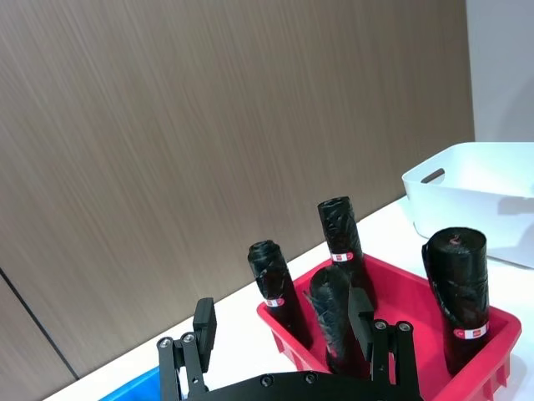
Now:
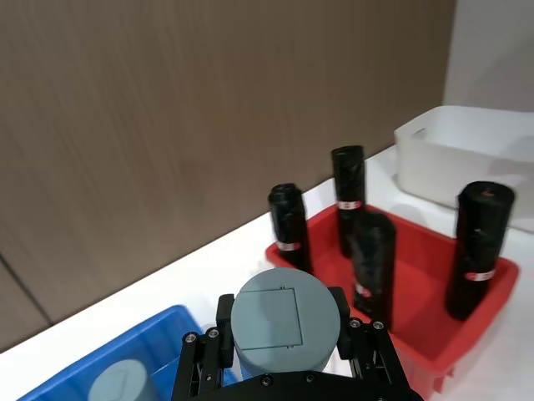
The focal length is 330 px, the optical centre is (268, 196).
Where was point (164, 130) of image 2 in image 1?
[171, 196]
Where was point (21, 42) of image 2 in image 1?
[49, 139]
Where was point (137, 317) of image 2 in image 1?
hidden
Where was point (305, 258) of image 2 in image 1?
[297, 313]
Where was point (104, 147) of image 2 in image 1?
[118, 215]
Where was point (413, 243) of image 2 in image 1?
[413, 295]
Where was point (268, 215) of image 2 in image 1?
hidden
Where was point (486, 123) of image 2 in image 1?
[509, 157]
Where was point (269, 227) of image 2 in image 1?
hidden
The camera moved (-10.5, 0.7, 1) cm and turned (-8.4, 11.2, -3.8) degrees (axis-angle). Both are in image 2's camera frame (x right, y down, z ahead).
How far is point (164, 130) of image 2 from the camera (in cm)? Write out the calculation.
Match in image 1: (171, 196)
Lens distortion: small
Without the rotation = (171, 196) rotated by (8.4, -11.2, 3.8) degrees = (96, 136)
Shift in x = 96 - 164 = -68 px
Pixels from centre = 96 - 268 = -172 px
Depth = (focal length · move right - pixels from centre · move ahead) / shift = (330 · (-10.5) - (-172) · 1) / (-68) = (-3465 - (-172)) / (-68) = -3293 / (-68) = 48.4 cm
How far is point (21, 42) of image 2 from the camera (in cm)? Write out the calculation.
Match in image 1: (49, 139)
Lens distortion: small
Without the rotation = (49, 139) rotated by (8.4, -11.2, 3.8) degrees = (-66, 52)
Shift in x = -66 - 21 = -87 px
Pixels from centre = -66 - 268 = -334 px
Depth = (focal length · move right - pixels from centre · move ahead) / shift = (330 · (-10.5) - (-334) · 1) / (-87) = (-3465 - (-334)) / (-87) = -3131 / (-87) = 36.0 cm
